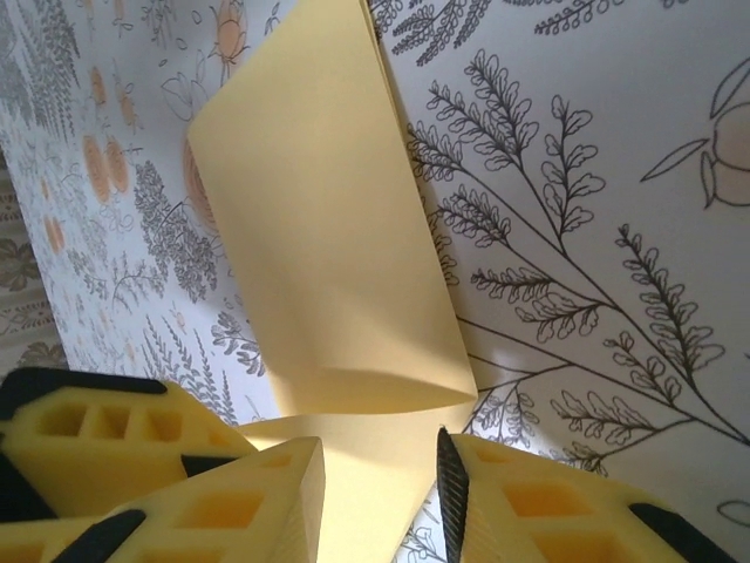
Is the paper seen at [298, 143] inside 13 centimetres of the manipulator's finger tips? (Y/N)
Y
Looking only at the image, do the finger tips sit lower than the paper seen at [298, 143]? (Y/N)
Y
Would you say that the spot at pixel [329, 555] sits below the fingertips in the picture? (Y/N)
Y
